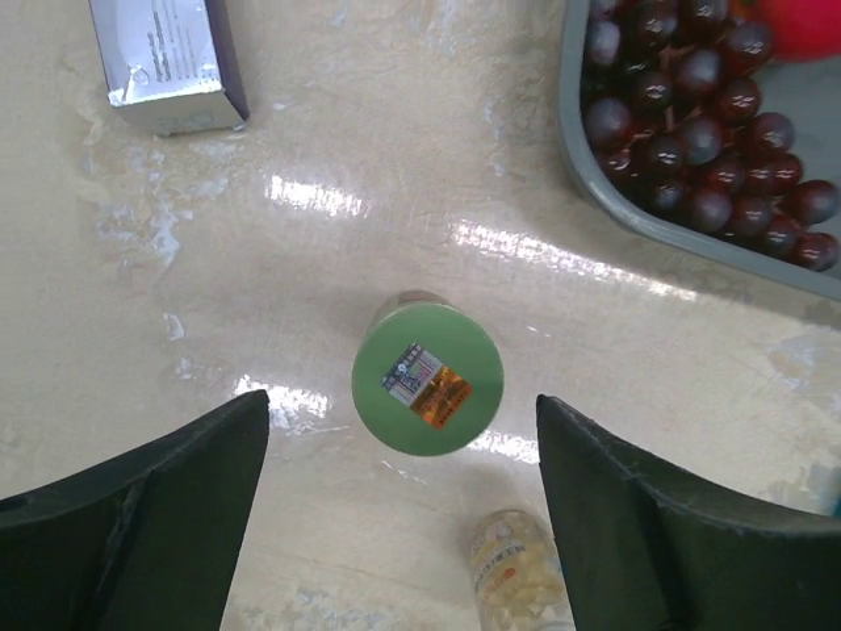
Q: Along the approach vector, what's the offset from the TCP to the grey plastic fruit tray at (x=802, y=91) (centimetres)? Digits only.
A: 18.3
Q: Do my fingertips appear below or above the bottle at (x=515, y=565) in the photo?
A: Above.
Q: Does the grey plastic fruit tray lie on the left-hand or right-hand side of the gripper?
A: right
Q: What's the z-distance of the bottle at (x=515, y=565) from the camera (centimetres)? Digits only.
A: 24.0
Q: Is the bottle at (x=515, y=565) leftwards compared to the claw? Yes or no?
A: No.
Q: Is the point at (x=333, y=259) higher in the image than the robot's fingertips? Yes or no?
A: Yes.
